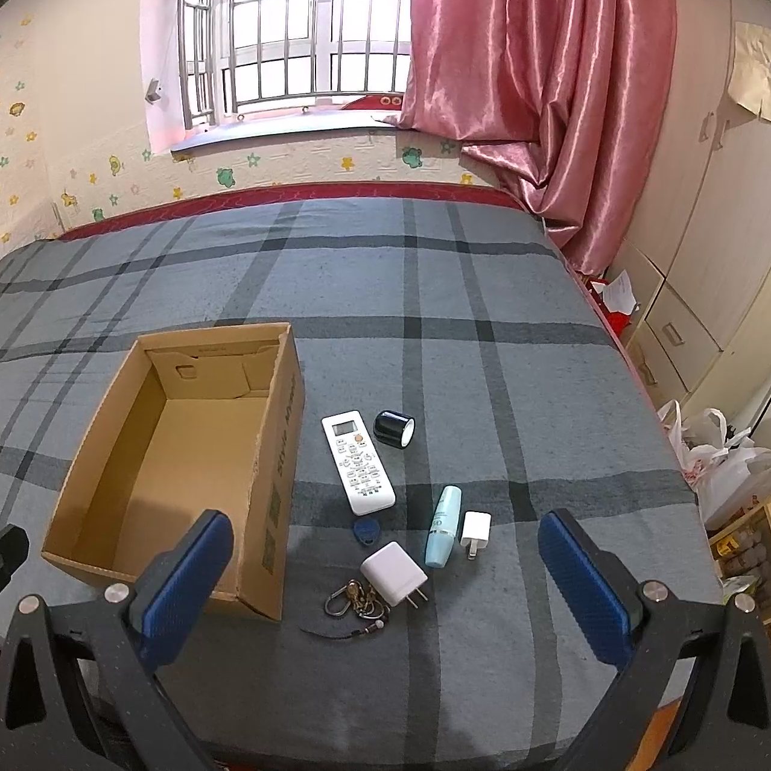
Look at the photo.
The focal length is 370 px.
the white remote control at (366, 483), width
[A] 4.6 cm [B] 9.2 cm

A

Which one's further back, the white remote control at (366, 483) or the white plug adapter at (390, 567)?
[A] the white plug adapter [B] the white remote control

B

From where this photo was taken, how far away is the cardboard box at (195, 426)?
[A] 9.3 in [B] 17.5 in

B

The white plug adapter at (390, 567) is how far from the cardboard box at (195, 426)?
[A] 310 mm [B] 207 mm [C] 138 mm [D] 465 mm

A

